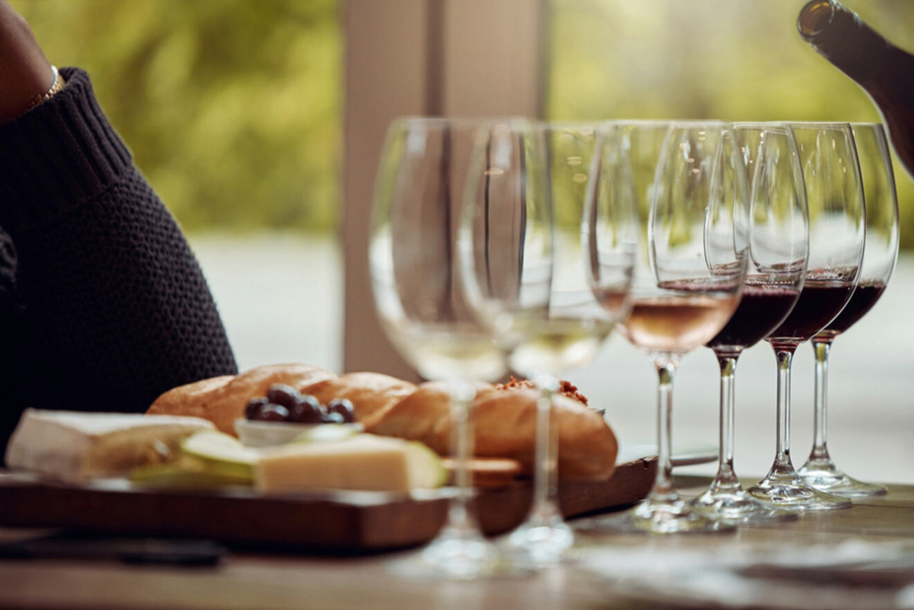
1. how long the yellow cheese block located at (349, 466) is?
0.094 m
2. need width of the glass of rosé wine located at (673, 275)
0.083 m
3. Tell me how long the cheese wedge located at (93, 441) is, end to end.
0.110 m
4. If I'm looking through this camera, how far away is the yellow cheese block located at (349, 466)?
0.920 m
